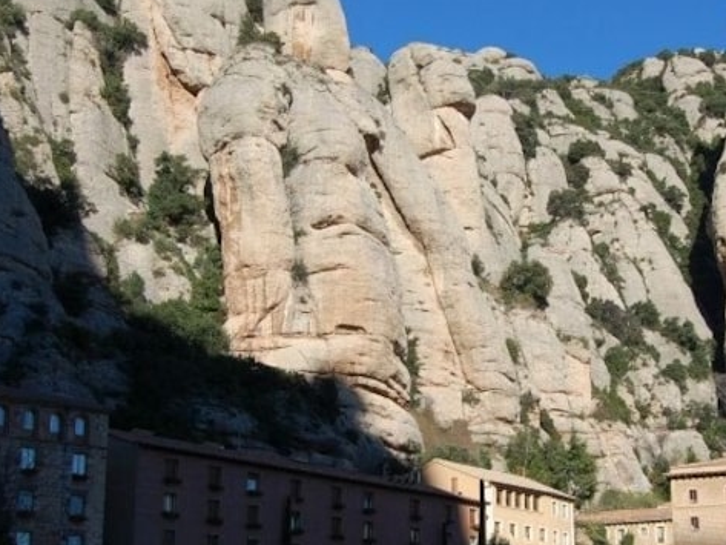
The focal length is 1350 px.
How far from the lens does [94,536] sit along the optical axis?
5665cm

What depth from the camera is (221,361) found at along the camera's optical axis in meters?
78.9

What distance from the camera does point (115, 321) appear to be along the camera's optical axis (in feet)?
259

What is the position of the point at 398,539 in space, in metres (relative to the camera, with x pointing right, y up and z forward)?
(1.81, -13.76, 69.04)

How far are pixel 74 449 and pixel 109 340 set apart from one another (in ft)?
62.1

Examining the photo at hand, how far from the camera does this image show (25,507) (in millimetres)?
55156

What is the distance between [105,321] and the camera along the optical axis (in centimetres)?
7810

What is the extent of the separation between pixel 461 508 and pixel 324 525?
11.5 meters

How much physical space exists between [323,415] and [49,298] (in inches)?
656

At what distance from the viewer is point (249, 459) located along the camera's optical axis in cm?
6263

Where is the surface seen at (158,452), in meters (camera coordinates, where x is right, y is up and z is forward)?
(-8.88, -7.86, 59.51)

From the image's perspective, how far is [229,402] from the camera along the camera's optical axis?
245ft

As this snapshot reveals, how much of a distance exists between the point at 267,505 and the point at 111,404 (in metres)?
11.5

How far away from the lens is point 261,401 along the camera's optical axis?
7661 centimetres

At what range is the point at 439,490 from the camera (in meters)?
73.1

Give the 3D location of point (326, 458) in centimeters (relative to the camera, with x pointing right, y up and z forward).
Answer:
(-203, -1032, 7498)

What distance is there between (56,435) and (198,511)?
7.42m

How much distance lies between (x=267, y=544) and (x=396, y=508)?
9.05 meters
